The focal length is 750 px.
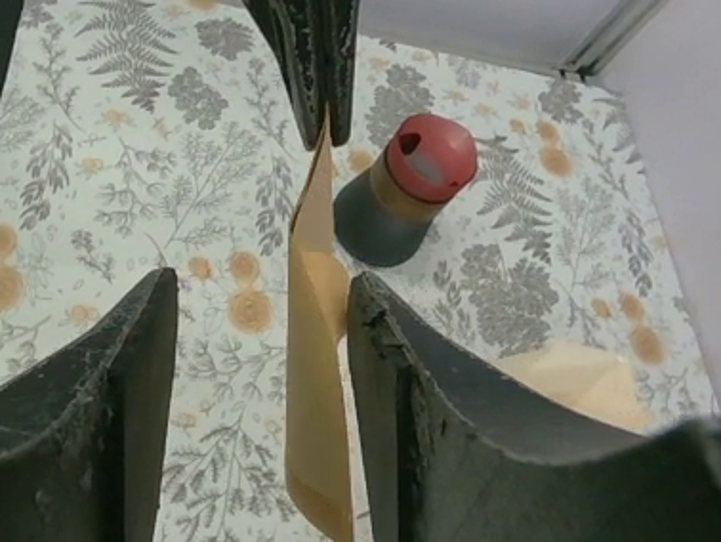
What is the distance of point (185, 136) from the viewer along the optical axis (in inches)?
26.60

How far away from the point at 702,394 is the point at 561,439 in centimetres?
78.1

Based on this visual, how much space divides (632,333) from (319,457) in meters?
0.689

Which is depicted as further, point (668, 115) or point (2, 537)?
point (668, 115)

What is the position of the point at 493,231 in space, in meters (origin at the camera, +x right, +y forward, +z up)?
(0.131, 0.771, 0.041)

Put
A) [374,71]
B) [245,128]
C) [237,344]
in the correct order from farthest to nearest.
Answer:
1. [374,71]
2. [245,128]
3. [237,344]

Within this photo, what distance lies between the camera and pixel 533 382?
0.542m

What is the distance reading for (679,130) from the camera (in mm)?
856

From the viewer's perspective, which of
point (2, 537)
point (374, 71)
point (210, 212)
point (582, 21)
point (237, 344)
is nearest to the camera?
point (2, 537)

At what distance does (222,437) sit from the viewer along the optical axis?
572 millimetres

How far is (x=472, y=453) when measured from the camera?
0.219ft

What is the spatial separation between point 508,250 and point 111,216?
0.388 metres

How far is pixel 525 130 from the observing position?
0.856 m

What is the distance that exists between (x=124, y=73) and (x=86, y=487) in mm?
668

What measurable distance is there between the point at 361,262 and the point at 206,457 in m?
0.228

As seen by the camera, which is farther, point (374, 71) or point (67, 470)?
point (374, 71)

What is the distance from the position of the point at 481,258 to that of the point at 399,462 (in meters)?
0.665

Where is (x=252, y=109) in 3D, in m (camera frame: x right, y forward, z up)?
(-0.106, 0.720, 0.159)

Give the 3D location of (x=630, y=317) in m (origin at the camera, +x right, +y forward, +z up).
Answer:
(0.268, 0.791, -0.044)

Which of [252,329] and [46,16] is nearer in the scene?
[252,329]

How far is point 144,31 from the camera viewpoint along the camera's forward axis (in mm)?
708

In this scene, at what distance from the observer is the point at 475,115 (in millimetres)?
836

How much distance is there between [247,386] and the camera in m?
0.597
